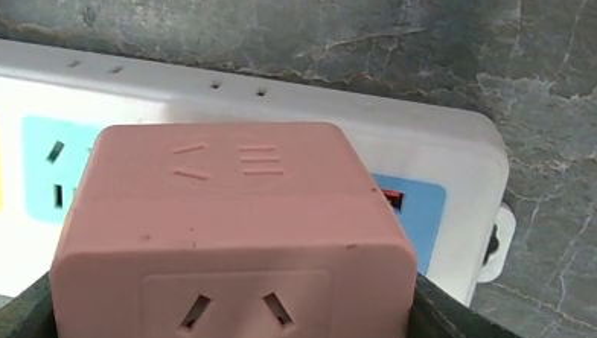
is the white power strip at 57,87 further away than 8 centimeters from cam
yep
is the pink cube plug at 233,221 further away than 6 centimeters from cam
yep
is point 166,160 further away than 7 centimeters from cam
yep
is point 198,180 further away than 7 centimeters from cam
yep
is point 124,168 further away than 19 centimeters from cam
nope
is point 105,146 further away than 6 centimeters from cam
yep
